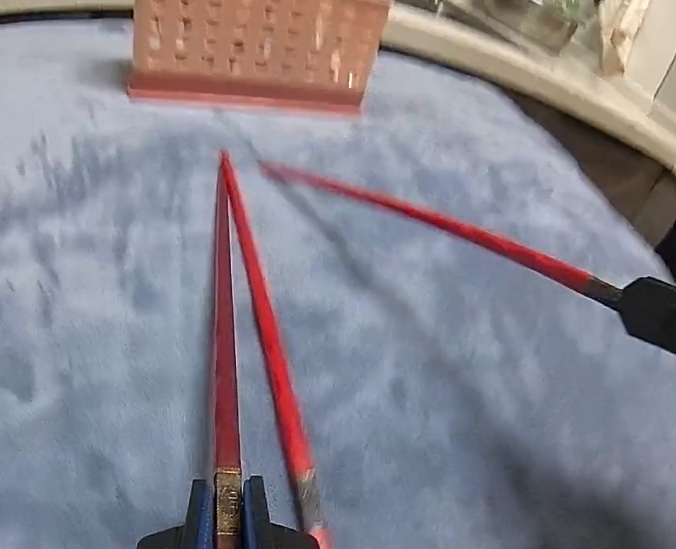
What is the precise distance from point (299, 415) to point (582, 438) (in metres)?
0.145

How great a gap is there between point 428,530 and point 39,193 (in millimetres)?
234

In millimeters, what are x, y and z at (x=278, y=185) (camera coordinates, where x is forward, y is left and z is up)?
(274, 32, 50)

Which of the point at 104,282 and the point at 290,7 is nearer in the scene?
the point at 104,282

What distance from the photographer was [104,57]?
0.373m

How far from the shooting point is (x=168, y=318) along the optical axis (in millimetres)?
184

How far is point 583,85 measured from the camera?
2.734 feet

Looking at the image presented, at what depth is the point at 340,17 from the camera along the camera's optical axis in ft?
1.067

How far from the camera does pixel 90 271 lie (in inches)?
7.42

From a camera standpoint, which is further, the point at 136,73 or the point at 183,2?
the point at 136,73

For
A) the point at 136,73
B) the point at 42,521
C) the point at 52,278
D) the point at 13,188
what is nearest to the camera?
the point at 42,521

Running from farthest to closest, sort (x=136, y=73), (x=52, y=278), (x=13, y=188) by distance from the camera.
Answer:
(x=136, y=73) → (x=13, y=188) → (x=52, y=278)

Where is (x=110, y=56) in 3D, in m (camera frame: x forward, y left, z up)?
(0.379, 0.189, 0.205)

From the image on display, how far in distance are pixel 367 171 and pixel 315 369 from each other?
0.163m

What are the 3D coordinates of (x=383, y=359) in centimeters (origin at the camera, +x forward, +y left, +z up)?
(20.5, -2.0, -3.5)

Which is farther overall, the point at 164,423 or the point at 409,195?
the point at 409,195

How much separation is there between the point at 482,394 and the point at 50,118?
0.301 meters

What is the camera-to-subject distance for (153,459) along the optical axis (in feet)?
0.463

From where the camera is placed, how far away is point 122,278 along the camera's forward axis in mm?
191

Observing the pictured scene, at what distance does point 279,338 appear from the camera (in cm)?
19.4

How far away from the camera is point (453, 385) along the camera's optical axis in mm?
208

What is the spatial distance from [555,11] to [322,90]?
91.3 centimetres

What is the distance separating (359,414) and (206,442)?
0.196 ft
